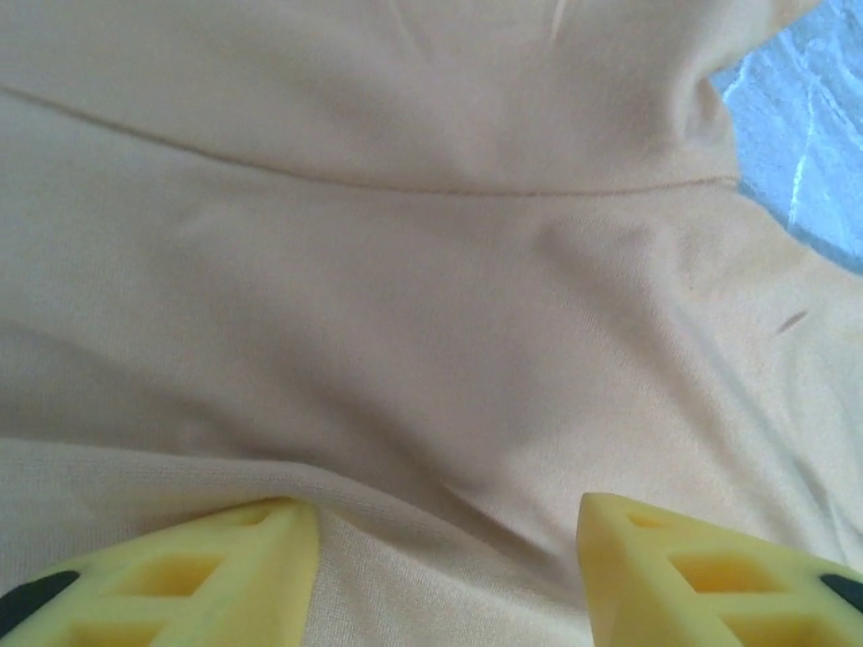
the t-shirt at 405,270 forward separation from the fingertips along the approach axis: 1 inch
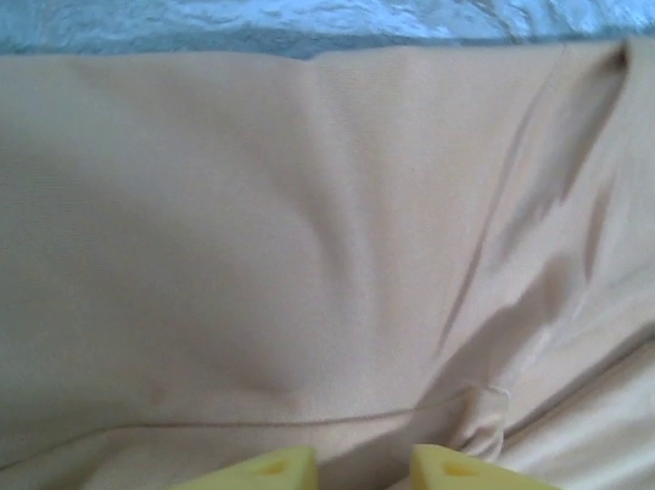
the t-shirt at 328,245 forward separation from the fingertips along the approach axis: 2 inches
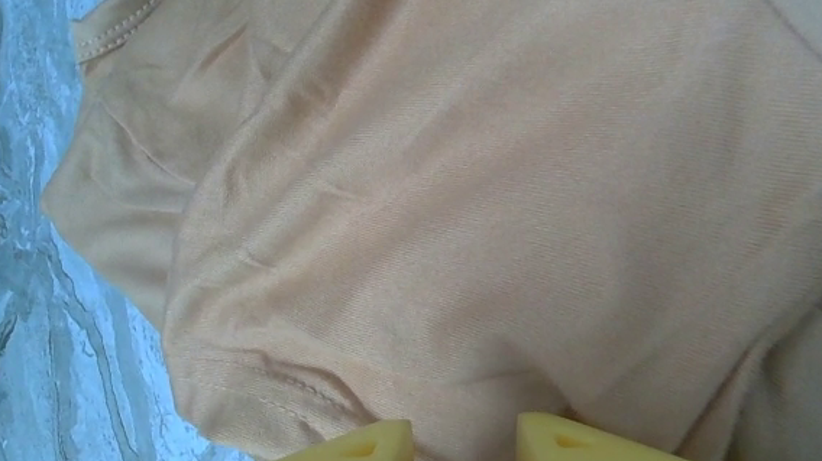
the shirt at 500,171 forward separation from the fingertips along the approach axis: 1 inch
